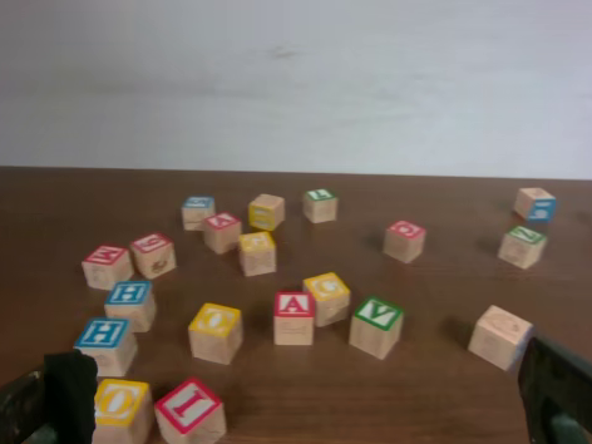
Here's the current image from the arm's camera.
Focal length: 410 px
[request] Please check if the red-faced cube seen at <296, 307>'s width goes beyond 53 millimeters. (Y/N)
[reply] N.
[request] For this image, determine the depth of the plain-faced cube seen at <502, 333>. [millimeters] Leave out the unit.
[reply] 300
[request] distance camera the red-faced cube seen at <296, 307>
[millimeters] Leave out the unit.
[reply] 320
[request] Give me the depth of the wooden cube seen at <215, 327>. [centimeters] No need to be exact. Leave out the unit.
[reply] 30
